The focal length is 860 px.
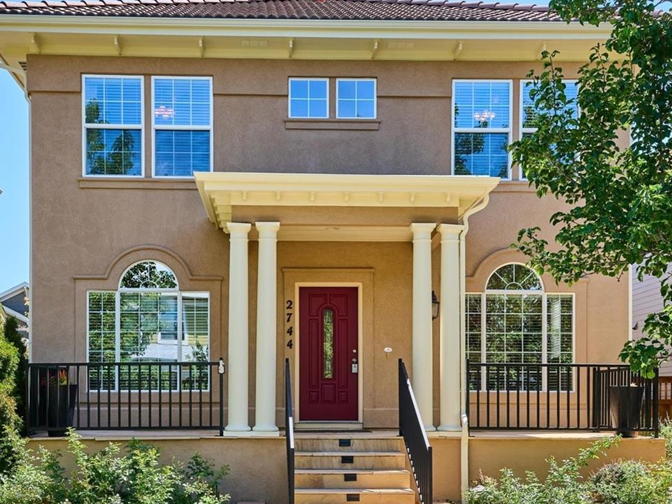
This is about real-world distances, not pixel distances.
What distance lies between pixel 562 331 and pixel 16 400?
7.68 metres

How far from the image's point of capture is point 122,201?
1239cm

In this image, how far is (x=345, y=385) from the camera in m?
12.8

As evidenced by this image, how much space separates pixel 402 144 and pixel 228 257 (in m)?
3.06

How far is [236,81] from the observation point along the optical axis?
1269cm

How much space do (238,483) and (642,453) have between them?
510 cm

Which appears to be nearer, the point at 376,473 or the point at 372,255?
the point at 376,473

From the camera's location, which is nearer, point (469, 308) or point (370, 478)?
point (370, 478)

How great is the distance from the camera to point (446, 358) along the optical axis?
1101cm

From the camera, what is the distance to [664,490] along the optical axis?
31.7 ft

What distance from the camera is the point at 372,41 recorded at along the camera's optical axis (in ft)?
41.0

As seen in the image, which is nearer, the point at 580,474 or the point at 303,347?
the point at 580,474

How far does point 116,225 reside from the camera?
40.5 ft

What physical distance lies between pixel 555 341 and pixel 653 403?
72.3 inches

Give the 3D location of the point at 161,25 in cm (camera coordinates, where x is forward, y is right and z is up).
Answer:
(1197, -243, 315)

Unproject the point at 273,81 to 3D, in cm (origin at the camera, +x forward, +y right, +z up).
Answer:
(1274, -92, 251)

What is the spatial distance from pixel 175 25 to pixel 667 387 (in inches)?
486

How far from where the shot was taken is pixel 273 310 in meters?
10.7

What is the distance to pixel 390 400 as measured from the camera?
496 inches

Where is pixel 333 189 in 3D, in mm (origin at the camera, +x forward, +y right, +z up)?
(10678, -34, 770)

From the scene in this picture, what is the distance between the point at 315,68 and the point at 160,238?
3390 millimetres
